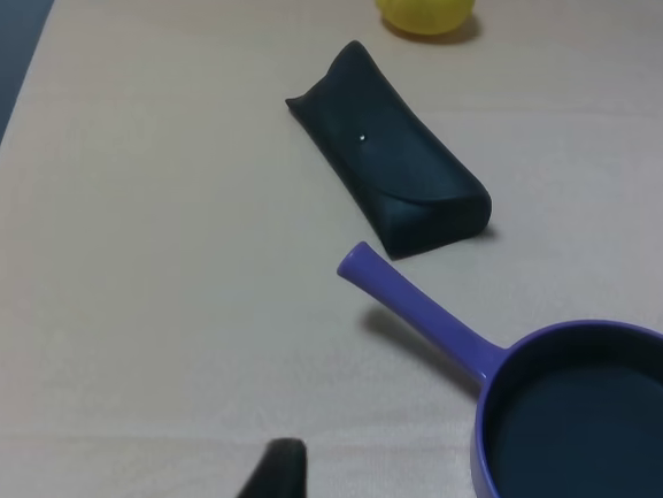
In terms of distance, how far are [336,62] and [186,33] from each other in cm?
14.5

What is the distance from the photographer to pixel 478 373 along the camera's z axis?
361 millimetres

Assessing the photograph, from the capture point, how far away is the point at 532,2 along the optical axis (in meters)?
0.606

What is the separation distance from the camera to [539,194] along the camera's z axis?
48.0 cm

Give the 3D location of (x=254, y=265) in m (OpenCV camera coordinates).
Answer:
(-0.049, 0.010, 0.444)

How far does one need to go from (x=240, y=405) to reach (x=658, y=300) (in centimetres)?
26.1

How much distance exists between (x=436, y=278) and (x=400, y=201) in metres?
0.054

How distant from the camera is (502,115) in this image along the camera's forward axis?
1.723 ft

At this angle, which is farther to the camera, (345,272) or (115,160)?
(115,160)

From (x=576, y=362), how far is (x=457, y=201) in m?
0.117

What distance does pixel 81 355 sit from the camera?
0.405 meters

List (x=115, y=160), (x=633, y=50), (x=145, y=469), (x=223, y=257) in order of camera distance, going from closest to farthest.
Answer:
(x=145, y=469)
(x=223, y=257)
(x=115, y=160)
(x=633, y=50)

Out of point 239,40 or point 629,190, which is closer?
point 629,190

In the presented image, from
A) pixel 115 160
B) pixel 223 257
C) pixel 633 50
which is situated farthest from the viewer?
pixel 633 50

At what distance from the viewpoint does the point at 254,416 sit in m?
0.384

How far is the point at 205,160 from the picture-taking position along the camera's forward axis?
49.6 centimetres

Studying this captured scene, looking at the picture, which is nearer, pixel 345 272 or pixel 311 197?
pixel 345 272

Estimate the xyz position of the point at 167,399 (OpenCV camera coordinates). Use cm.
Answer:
(-9.2, 8.4, 39.0)

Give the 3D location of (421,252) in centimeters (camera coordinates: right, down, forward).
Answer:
(5.8, 0.2, 44.9)

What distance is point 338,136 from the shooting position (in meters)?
0.476

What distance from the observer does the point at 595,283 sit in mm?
438

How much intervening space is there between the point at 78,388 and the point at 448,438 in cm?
20.8

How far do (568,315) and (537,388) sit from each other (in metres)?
0.062
